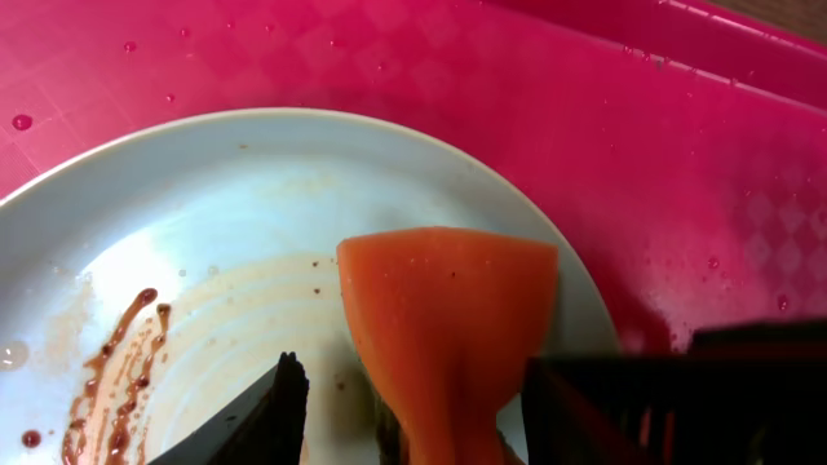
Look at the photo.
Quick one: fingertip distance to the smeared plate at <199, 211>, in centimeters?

Distance is 7.3 centimeters.

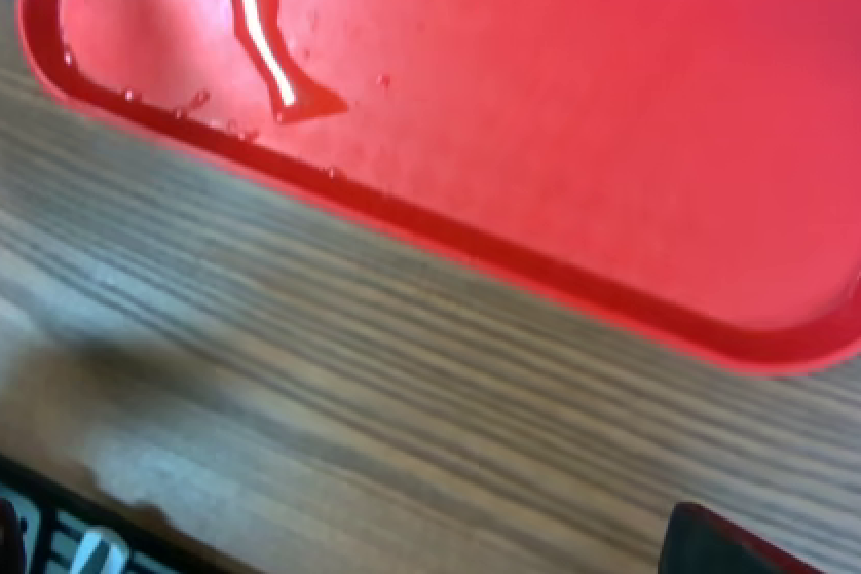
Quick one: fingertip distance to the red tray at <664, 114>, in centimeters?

Distance is 24.0 centimeters.

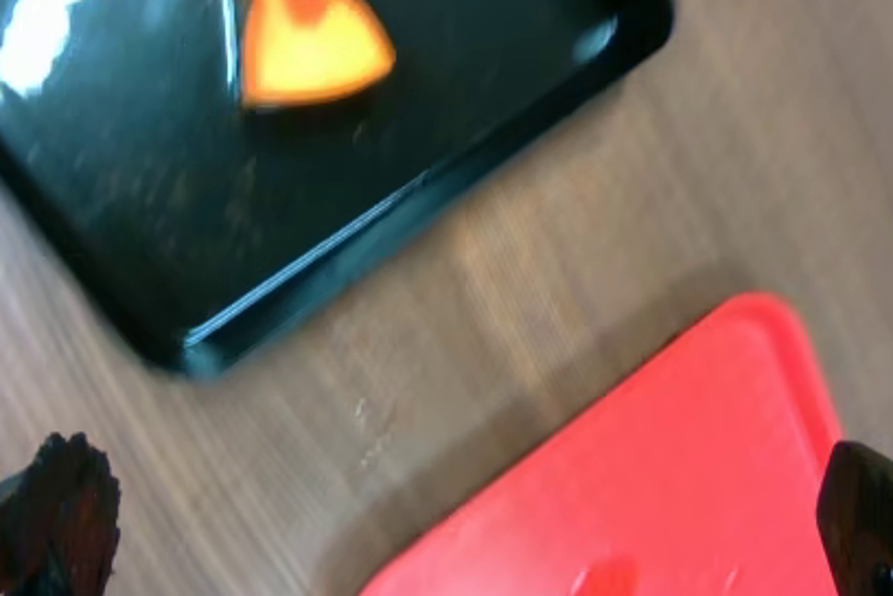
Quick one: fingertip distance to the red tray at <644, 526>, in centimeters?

Distance is 30.5 centimeters.

